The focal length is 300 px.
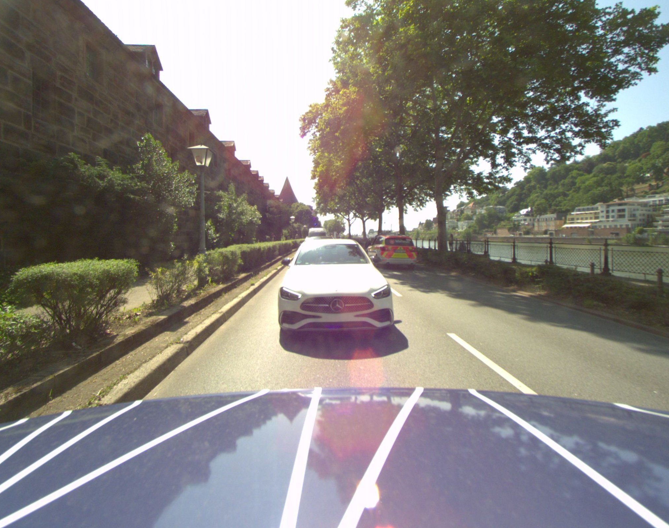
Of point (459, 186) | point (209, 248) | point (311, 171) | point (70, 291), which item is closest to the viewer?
point (70, 291)

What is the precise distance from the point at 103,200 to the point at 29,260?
7.81ft

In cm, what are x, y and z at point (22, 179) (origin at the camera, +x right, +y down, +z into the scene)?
(-821, -222, 725)

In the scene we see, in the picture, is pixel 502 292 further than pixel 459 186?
No

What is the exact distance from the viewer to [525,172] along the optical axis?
20.9m

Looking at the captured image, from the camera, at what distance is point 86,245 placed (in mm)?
7825

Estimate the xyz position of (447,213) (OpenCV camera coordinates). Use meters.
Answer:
(8.61, -3.92, 23.28)

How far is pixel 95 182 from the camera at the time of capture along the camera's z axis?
8.31 m

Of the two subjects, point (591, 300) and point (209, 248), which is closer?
point (591, 300)

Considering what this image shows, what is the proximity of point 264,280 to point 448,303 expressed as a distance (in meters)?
5.78

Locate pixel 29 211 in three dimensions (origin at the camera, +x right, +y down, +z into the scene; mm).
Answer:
(-7840, -1349, 7154)

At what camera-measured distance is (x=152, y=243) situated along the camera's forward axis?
10.4 m

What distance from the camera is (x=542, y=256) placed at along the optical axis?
46.5ft

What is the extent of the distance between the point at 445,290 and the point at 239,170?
25.5 metres

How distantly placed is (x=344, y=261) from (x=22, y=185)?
28.3ft

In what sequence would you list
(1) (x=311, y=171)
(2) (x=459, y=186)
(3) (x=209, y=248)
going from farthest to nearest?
(1) (x=311, y=171) → (2) (x=459, y=186) → (3) (x=209, y=248)

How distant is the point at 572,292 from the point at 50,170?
13.2 m

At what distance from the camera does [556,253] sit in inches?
521

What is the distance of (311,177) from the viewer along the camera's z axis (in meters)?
40.7

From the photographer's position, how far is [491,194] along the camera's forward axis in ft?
95.0

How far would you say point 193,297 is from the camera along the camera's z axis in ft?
20.9

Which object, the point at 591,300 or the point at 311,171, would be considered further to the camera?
the point at 311,171

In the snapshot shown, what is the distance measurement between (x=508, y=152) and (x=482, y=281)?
53.0 feet
